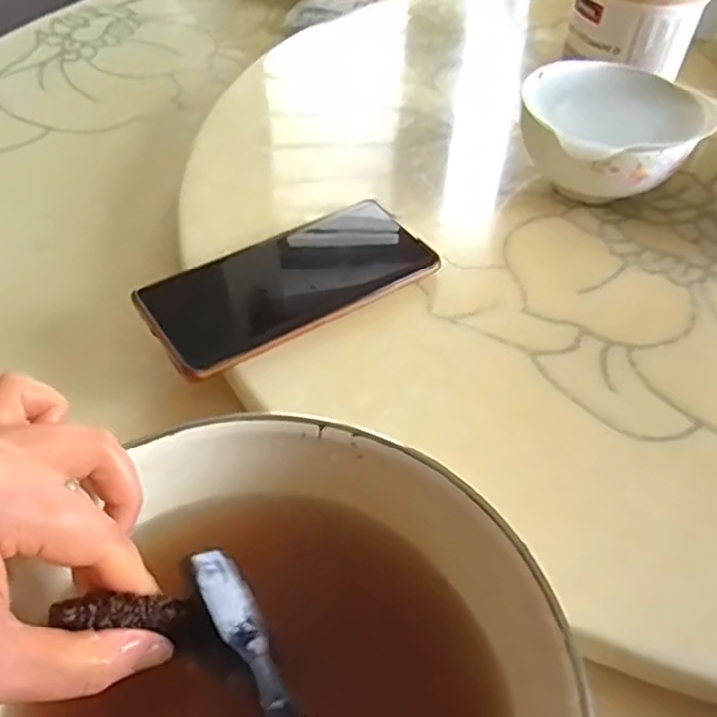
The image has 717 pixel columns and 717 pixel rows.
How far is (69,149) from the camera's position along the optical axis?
0.543m

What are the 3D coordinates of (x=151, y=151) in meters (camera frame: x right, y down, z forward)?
(-0.160, -0.160, 0.546)

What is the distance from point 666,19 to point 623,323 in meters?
0.246

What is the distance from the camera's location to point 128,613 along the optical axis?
22.8cm

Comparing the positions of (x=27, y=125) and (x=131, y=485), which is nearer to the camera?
(x=131, y=485)

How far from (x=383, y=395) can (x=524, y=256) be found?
0.445 feet

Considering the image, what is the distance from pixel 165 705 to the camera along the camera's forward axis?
0.866 feet

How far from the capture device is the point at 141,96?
603 mm

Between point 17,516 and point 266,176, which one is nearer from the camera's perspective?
point 17,516

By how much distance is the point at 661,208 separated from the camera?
0.462m

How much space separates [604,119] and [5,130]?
44.9cm

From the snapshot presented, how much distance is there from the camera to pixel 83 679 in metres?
0.211

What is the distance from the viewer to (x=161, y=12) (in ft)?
2.350

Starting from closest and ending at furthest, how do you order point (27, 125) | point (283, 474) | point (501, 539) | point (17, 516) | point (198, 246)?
point (17, 516), point (501, 539), point (283, 474), point (198, 246), point (27, 125)

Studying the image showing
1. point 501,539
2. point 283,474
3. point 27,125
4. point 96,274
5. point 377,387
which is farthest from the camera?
point 27,125

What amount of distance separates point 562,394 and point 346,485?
131 mm

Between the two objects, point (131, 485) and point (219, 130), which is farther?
point (219, 130)

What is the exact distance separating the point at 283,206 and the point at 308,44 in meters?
0.251

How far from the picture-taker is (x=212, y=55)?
66.1 centimetres

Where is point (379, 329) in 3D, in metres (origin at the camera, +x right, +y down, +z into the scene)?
(0.011, -0.015, 0.378)

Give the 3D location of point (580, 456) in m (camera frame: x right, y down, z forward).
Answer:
(0.103, 0.046, 0.329)

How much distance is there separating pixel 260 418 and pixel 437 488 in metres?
0.076

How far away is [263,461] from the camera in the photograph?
28.8cm
